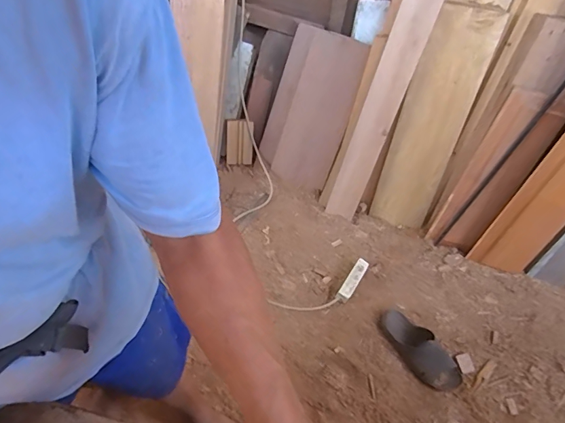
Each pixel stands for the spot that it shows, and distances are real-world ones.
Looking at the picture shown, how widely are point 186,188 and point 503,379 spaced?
4.440ft

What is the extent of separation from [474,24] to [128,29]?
3.971 ft

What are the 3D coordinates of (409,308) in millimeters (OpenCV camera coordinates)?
(423, 326, 1414)

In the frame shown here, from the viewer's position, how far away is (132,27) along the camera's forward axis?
23.0cm

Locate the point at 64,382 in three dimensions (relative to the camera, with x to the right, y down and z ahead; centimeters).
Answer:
(-27.9, 22.0, 50.9)

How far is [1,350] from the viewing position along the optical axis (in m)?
0.372

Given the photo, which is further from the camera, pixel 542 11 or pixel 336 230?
pixel 336 230

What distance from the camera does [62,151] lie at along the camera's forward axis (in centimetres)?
25.5

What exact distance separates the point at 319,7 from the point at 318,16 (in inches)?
1.18

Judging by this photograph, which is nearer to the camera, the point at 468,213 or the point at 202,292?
the point at 202,292

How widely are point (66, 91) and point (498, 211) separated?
58.20 inches

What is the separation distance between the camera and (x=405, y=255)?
4.964ft

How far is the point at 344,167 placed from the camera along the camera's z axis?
5.004 ft

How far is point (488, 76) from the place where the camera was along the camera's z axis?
131.7 centimetres

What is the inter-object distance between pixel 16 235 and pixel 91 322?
240mm

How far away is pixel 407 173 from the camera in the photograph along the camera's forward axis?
1.523 m

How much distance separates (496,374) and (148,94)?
1418 millimetres

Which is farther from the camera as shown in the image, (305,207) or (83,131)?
(305,207)

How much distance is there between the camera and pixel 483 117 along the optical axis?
1.384 meters

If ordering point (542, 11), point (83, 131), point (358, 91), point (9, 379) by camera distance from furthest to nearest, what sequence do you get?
1. point (358, 91)
2. point (542, 11)
3. point (9, 379)
4. point (83, 131)

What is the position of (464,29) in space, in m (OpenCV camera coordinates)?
(0.512, -0.515, 1.204)

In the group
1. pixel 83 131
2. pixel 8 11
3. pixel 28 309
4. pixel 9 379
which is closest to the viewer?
pixel 8 11

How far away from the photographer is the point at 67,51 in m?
0.210
